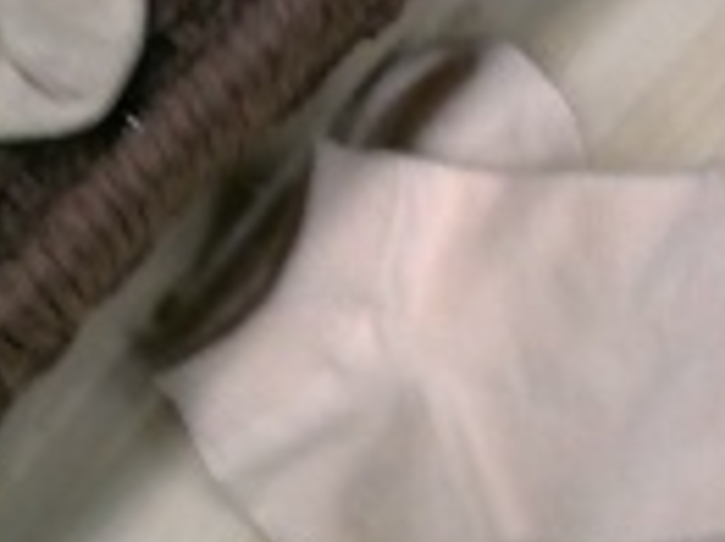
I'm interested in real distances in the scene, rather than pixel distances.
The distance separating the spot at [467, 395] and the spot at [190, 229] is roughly 7.1 cm.
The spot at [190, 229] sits 26.6 cm from the camera.
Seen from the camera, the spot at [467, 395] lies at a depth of 24.5 cm.
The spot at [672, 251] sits 24.4 cm from the camera.
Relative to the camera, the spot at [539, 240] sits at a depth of 24.1 cm.
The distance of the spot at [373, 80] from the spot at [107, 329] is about 8.0 cm.
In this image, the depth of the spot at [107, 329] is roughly 26.2 cm.
